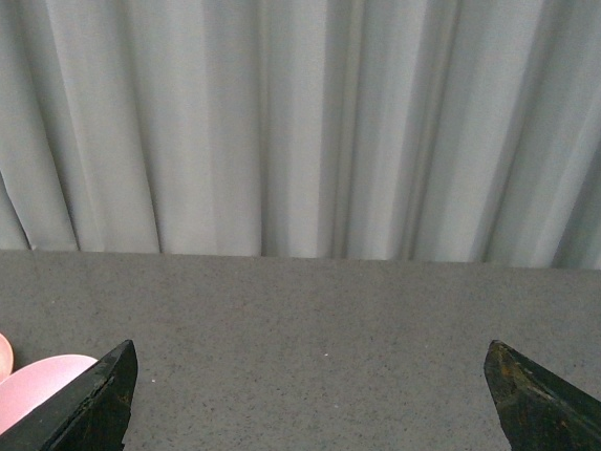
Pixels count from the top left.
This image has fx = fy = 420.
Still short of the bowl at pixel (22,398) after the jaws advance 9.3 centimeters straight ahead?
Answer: yes
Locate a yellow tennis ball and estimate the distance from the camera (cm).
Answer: not in frame
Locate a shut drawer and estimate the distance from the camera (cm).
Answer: no shut drawer visible
